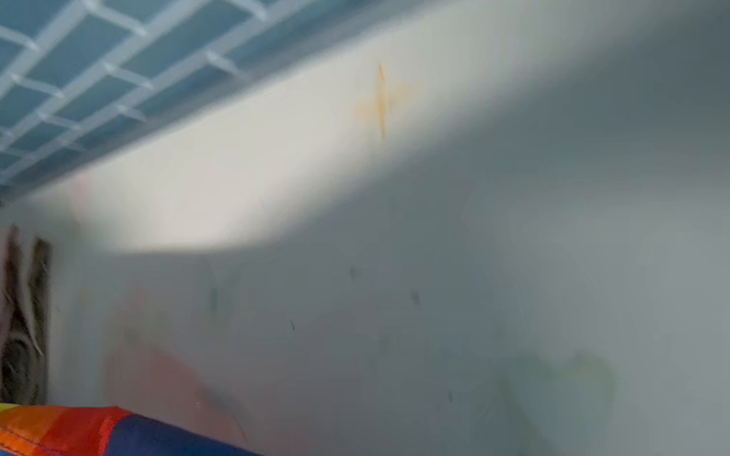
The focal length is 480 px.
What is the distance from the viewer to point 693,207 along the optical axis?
170mm

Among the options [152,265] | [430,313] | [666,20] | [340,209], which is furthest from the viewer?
[152,265]

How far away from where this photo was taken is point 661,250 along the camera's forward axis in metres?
0.173

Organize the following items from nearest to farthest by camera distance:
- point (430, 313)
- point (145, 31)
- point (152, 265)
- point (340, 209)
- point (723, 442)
point (723, 442), point (430, 313), point (340, 209), point (145, 31), point (152, 265)

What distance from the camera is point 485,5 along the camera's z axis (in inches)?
8.58

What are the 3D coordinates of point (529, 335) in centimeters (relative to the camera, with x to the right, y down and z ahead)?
(5.8, 3.7, 19.0)

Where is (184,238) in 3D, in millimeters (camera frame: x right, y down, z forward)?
(-126, 8, 319)

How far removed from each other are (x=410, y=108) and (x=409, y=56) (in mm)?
24

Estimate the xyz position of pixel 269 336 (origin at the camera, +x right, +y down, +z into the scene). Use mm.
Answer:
(-54, 58, 263)

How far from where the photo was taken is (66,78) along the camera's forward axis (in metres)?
0.314

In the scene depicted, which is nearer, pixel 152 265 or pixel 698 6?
pixel 698 6

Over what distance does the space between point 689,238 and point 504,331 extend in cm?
6.2

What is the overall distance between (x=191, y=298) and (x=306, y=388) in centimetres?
11.2

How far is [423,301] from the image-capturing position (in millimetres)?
214

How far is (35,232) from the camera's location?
47.9 centimetres

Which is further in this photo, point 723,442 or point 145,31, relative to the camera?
point 145,31

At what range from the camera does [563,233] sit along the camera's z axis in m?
0.188

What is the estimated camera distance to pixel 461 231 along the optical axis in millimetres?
209

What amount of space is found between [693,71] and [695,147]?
2.2 centimetres

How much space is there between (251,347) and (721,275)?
0.204 m

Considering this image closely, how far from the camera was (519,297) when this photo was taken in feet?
0.636

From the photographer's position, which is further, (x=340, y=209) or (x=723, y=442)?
(x=340, y=209)

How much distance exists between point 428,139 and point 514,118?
3.6 centimetres
